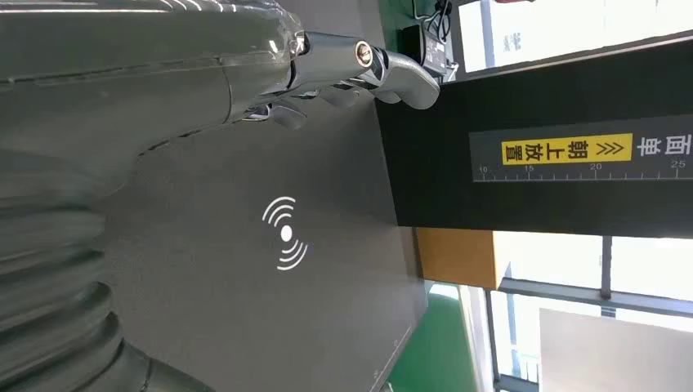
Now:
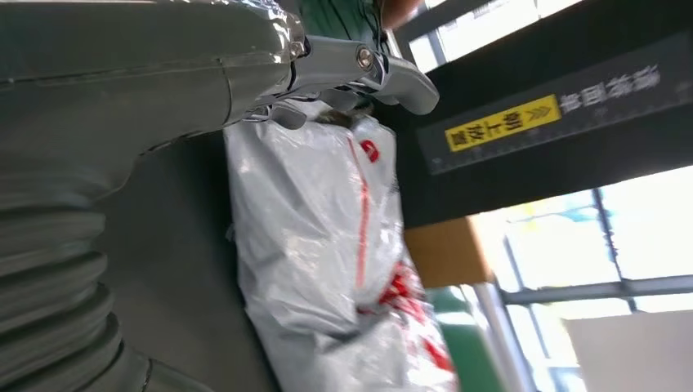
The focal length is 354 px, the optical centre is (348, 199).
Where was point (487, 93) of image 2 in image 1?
[559, 114]
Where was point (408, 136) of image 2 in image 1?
[460, 137]
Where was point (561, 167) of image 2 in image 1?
[613, 208]
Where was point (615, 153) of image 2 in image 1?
[677, 209]
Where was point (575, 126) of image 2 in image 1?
[645, 172]
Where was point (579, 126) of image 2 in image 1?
[650, 173]
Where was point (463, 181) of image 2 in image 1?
[506, 196]
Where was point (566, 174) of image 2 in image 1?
[616, 216]
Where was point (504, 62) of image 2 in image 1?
[589, 86]
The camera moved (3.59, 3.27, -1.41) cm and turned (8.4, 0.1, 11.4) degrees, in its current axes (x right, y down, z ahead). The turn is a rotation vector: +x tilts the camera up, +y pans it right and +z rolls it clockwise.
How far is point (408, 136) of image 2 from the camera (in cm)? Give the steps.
Match in image 1: (460, 137)
Lens distortion: small
Corrected for the turn = (460, 137) rotated by (-8.4, -0.1, -11.4) degrees = (448, 169)
Disparity in x = 448 - 408 = 40 px
Pixels from centre = 448 - 348 = 100 px
Depth = (focal length * move right - pixels from centre * move ahead) / disparity = (354 * 3.59 - 100 * (-1.41)) / 40 = (1270.86 - (-141)) / 40 = 1411.86 / 40 = 35.3 cm
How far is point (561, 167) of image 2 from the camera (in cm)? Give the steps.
Match in image 1: (613, 208)
Lens distortion: small
Corrected for the turn = (613, 208) rotated by (-8.4, -0.1, -11.4) degrees = (615, 207)
Disparity in x = 615 - 561 = 54 px
Pixels from centre = 615 - 348 = 267 px
Depth = (focal length * move right - pixels from centre * move ahead) / disparity = (354 * 3.59 - 267 * (-1.41)) / 54 = (1270.86 - (-376.47)) / 54 = 1647.33 / 54 = 30.5 cm
